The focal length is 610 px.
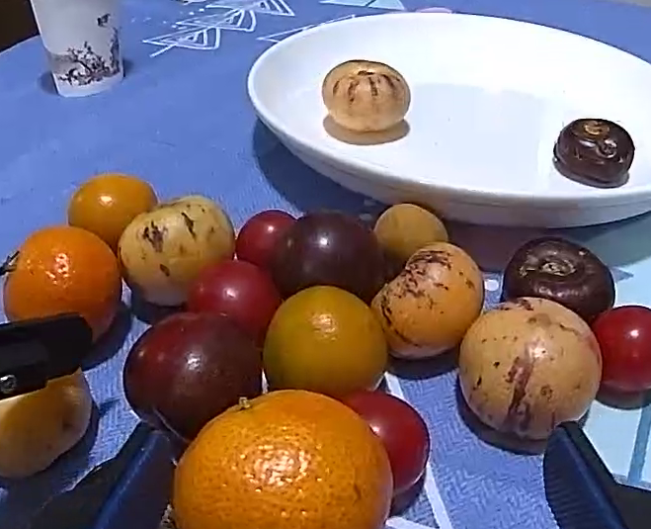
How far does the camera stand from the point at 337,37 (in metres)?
0.382

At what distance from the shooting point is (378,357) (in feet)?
0.572

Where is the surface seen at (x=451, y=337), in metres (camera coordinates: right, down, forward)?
(0.039, 0.023, 0.184)

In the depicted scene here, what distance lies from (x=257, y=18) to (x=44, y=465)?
0.470 m

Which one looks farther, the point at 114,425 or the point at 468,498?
the point at 114,425

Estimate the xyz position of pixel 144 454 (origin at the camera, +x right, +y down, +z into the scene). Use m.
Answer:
(-0.032, 0.033, 0.101)

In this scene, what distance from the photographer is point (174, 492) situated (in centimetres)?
11.8

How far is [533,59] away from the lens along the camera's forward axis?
1.269 feet

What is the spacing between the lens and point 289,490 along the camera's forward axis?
108 mm

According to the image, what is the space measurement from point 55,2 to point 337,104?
22.2 cm

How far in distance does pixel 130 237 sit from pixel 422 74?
248 mm

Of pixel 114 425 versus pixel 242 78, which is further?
pixel 242 78

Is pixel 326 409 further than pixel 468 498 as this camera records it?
No

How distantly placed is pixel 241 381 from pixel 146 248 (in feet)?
0.216

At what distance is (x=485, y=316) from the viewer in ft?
0.589

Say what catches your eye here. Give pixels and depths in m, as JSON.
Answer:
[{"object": "mandarin", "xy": [284, 491], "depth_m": 0.108}]

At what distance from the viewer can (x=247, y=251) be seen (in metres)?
0.225

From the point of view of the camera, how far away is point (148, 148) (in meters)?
0.330
